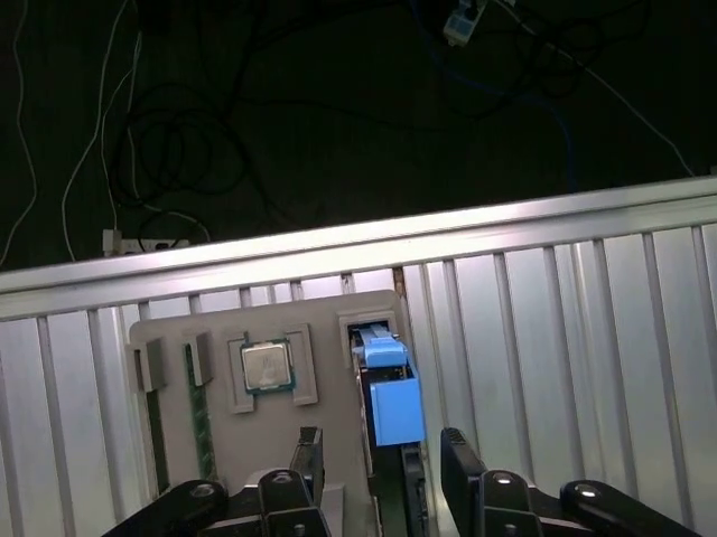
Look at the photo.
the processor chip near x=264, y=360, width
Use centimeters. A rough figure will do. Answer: about 4 cm
